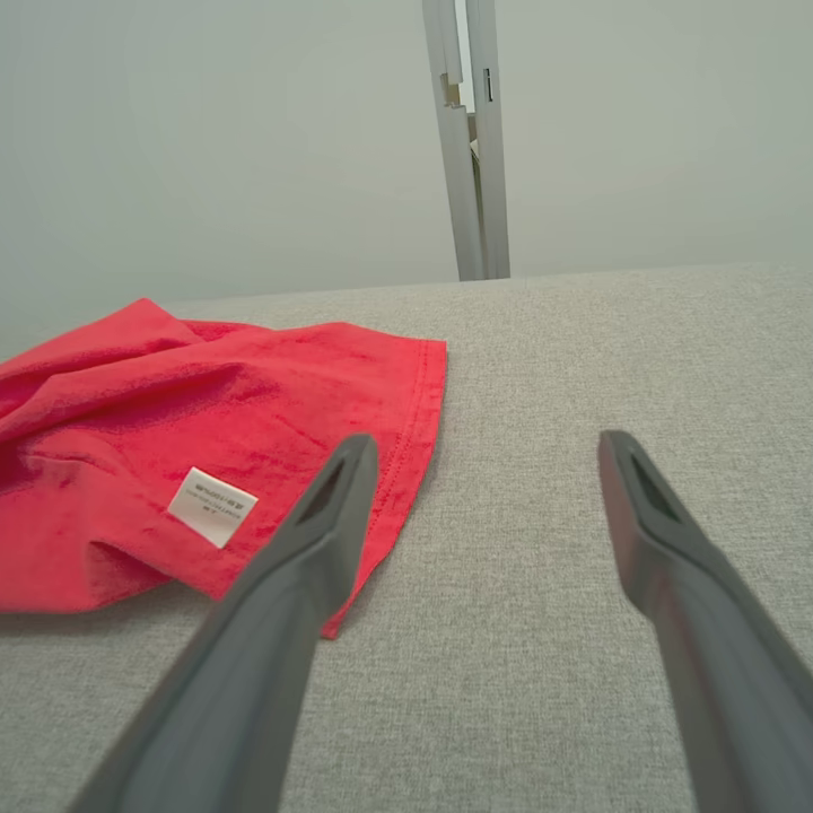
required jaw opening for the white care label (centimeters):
2.6
